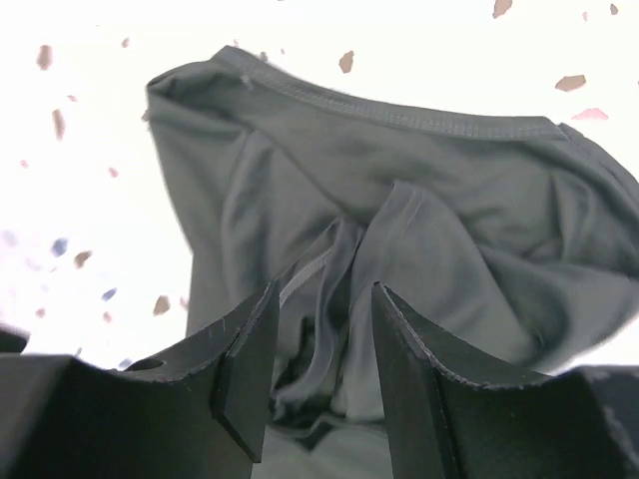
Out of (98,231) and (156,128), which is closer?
(156,128)

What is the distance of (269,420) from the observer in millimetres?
243

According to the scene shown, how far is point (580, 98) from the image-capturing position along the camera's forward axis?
0.638 ft

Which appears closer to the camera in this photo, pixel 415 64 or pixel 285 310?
pixel 415 64

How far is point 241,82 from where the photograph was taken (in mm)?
235

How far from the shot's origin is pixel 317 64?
222 mm

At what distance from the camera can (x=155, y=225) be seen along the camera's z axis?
0.272 m

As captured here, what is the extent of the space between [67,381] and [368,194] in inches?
8.13

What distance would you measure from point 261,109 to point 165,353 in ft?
0.611

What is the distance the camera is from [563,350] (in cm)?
20.7

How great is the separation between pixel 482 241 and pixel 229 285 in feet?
0.535

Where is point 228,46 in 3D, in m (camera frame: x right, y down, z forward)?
(-0.059, -0.119, 0.233)

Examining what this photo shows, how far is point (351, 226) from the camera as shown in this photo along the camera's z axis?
0.762ft

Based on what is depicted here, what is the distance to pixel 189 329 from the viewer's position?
28.4 cm

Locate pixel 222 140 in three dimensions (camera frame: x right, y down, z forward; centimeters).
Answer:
(-6.5, -6.5, 24.3)

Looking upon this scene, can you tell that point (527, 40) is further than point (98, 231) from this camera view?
No

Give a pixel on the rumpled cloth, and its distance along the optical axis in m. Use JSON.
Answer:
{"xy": [449, 191], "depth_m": 0.219}

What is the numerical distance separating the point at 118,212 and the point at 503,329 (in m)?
0.264
